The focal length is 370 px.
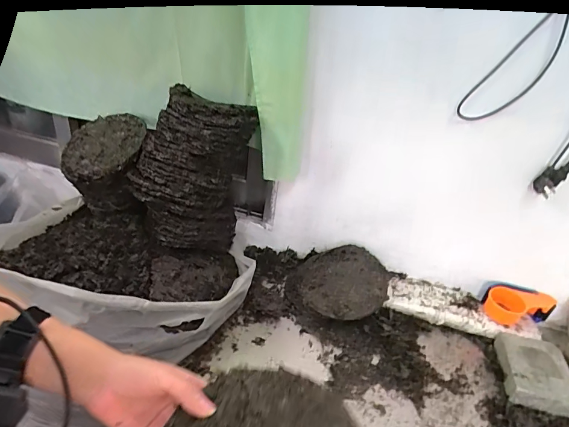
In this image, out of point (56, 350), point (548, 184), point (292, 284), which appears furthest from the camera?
point (292, 284)

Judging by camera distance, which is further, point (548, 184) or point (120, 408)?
point (548, 184)

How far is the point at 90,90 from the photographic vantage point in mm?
878

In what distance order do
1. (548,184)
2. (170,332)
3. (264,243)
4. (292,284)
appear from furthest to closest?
(264,243) > (292,284) > (548,184) > (170,332)

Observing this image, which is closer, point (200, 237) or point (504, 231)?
point (200, 237)

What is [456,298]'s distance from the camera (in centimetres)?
91.8

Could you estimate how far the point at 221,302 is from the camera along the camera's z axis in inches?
27.73

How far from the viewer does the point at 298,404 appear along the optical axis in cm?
37.4

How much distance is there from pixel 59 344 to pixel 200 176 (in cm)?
44.6

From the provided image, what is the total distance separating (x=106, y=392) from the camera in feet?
1.157

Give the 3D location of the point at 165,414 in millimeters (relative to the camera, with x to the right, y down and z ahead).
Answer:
(-121, 204, 381)

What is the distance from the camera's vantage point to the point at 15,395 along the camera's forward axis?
332mm

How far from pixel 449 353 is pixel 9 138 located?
142.9cm

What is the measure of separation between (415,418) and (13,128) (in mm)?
1390

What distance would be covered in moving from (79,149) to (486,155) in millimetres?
951

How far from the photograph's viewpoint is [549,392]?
704 mm

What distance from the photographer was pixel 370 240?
0.926 m

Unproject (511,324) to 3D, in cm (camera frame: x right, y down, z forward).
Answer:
(51.1, 25.0, 84.3)

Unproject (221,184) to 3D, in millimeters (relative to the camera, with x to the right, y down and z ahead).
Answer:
(-131, -61, 782)

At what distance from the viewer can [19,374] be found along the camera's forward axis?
0.347 metres

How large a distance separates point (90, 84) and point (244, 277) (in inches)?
22.56

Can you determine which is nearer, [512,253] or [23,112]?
[512,253]

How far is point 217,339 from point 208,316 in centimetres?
10.0
